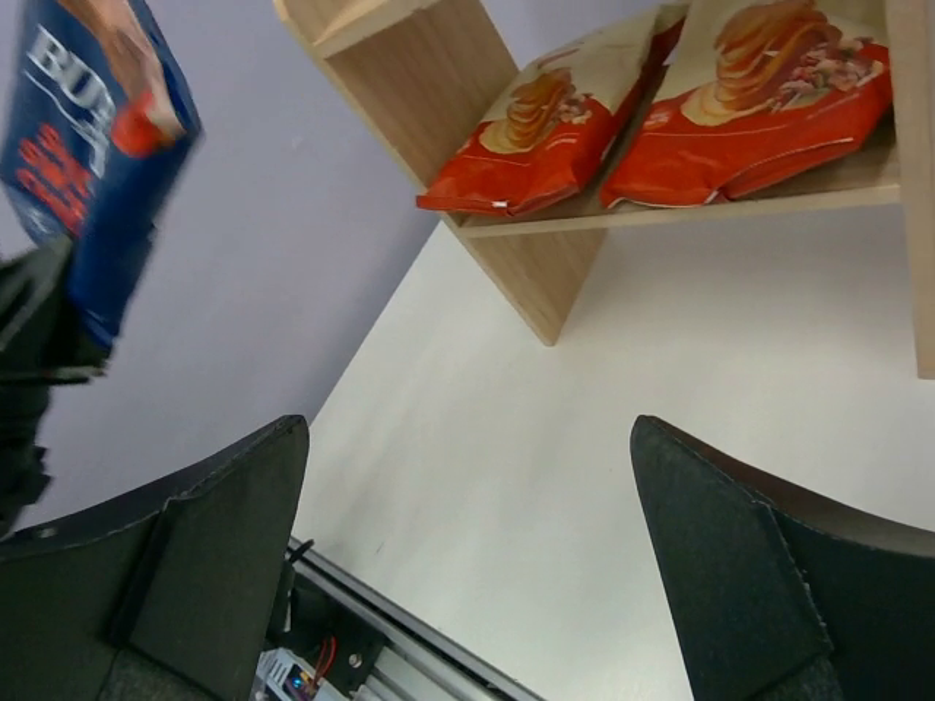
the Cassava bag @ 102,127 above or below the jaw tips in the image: Above
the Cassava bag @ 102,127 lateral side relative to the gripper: Left
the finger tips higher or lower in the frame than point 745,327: Lower
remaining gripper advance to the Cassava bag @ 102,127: 6.2 inches
